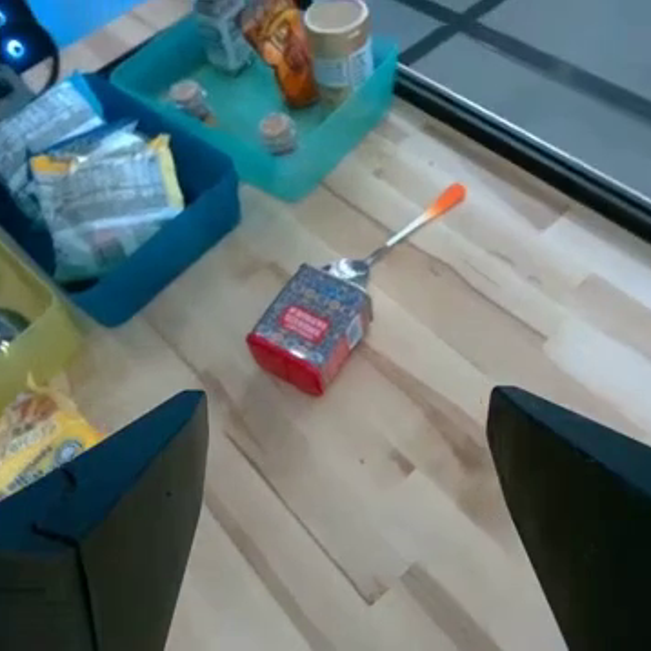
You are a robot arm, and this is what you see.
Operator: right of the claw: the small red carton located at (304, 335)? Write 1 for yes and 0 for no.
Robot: 0
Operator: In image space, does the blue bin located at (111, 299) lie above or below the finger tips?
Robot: In the 2D image, the blue bin located at (111, 299) is above the finger tips.
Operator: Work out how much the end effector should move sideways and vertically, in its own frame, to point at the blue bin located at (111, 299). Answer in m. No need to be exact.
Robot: Move 0.17 m to the left and 0.10 m down.
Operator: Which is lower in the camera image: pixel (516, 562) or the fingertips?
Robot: In the camera image, pixel (516, 562) appears lower than the fingertips.
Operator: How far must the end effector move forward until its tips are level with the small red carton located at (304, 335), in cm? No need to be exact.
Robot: 31 cm along the approach axis.
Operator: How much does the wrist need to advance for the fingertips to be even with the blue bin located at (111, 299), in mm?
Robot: 371 mm forward.
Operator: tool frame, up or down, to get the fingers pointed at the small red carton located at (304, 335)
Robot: Move down.
